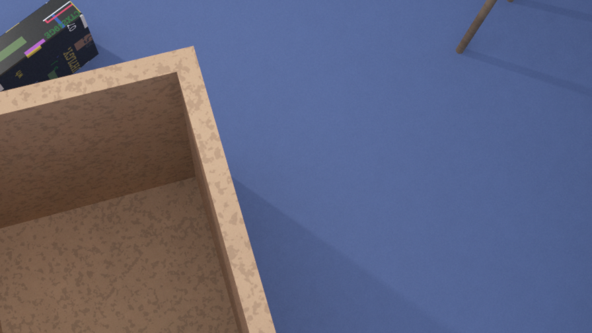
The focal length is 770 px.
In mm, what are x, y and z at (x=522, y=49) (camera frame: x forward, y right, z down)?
(703, 206, -106)

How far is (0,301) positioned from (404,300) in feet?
1.05

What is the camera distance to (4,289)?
60.5 cm

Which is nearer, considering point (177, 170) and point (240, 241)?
point (240, 241)

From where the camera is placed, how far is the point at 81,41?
63.1 cm

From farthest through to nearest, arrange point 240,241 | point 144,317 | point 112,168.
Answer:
1. point 144,317
2. point 112,168
3. point 240,241

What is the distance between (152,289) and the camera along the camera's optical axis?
61.4cm

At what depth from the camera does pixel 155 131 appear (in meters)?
0.52

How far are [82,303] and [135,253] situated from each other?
0.183 ft

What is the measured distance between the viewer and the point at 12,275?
609 mm

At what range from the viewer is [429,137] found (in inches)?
26.44

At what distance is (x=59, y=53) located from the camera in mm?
619

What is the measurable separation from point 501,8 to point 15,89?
460 mm

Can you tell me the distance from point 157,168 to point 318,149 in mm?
144

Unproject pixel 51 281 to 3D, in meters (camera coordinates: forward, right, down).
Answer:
(0.609, -0.192, 0.091)

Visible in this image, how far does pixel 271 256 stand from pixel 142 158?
14.1cm

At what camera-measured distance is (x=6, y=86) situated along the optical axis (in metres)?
0.60

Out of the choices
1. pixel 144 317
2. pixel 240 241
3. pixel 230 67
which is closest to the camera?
pixel 240 241

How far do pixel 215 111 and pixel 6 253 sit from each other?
8.05 inches

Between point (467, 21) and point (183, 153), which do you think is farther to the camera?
point (467, 21)

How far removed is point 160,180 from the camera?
622 millimetres

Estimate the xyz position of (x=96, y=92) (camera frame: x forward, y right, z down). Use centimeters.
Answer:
(43.1, -11.1, -4.1)
